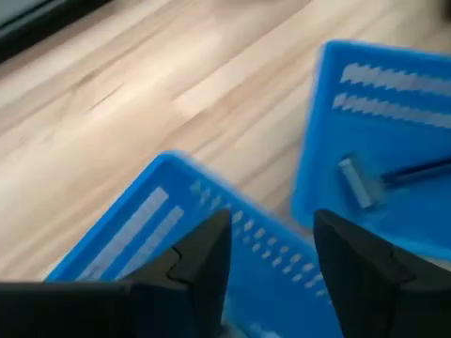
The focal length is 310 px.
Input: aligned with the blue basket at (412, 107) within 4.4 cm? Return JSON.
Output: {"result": false}
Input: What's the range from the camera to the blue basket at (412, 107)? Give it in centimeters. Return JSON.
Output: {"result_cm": 20.2}
